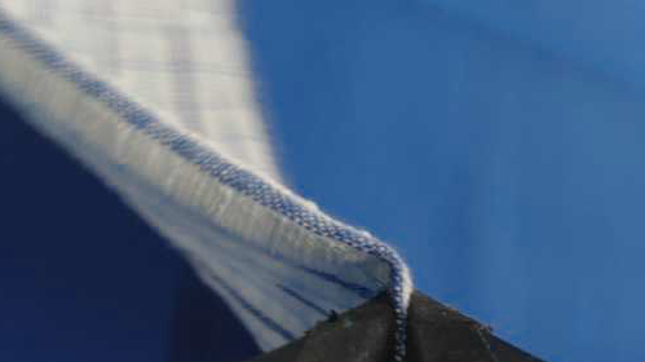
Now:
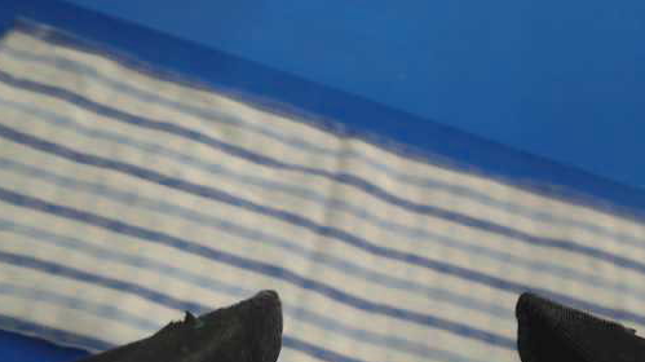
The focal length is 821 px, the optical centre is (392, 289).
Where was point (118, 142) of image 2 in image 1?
out of view
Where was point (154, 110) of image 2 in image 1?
out of view
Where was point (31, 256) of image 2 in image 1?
out of view
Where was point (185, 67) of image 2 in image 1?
out of view
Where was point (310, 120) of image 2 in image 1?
out of view
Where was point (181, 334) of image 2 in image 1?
on the gripper
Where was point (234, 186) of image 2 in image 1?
out of view
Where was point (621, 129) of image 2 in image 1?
out of view
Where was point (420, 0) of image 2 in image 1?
out of view
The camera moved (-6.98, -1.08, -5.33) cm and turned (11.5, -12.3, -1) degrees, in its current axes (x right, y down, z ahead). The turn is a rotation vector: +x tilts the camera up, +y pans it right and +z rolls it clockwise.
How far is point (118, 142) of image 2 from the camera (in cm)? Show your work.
Match in image 1: out of view, so can't triangulate
Depth by eye ≈ 35.7 cm
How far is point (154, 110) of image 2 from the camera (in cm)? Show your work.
Match in image 1: out of view, so can't triangulate
Depth by eye ≈ 36.8 cm
